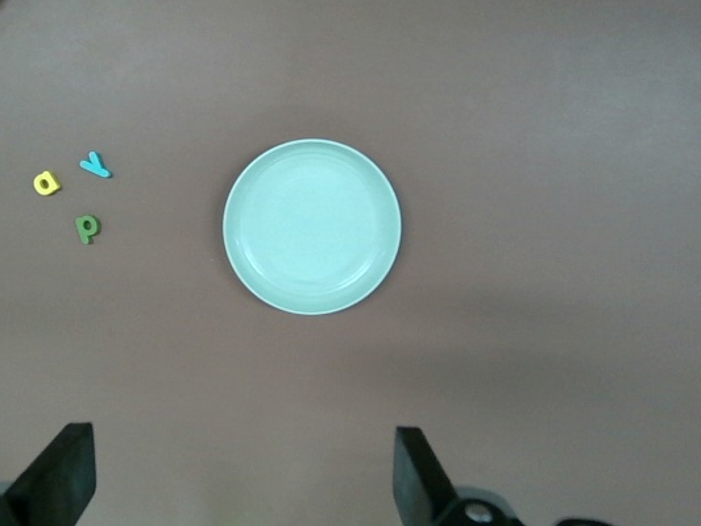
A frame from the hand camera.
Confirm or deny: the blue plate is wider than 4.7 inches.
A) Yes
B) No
A)
